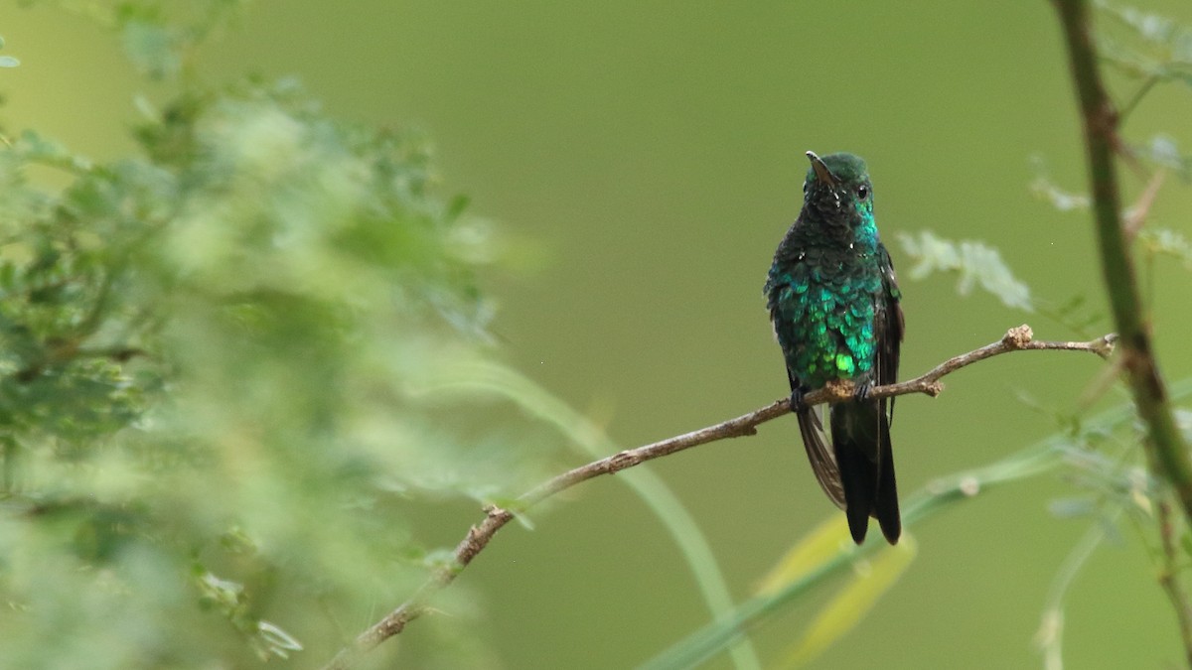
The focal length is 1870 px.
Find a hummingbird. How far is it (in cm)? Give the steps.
Position in the image: (840, 337)
Edges: (826, 155), (862, 541)
Span in pixels = sqrt((862 - 826)^2 + (541 - 155)^2) = 388 px
Real span: about 8.4 cm
Depth = focal length * real span / span in pixels = 1870 * 8.4 / 388 = 40.5 cm
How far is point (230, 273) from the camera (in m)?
0.20
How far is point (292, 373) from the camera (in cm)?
19.8
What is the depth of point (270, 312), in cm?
20.4
